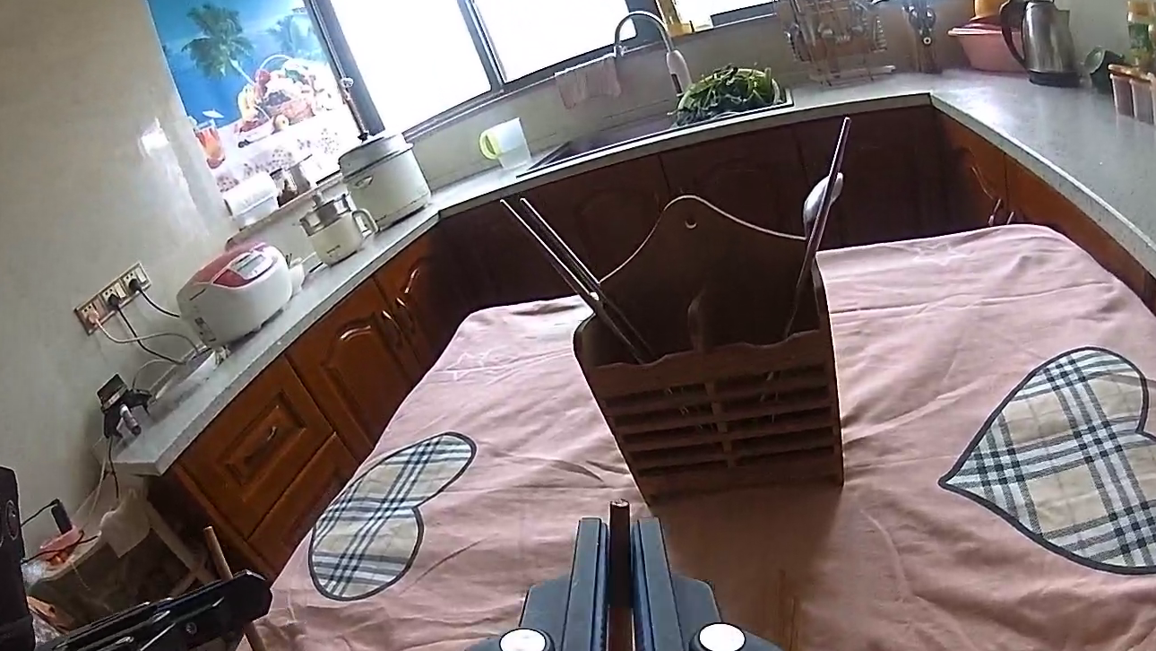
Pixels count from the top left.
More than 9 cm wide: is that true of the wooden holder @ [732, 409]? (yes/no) Yes.
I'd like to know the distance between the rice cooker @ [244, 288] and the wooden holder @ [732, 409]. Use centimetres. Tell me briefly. Roughly 127.7 cm.
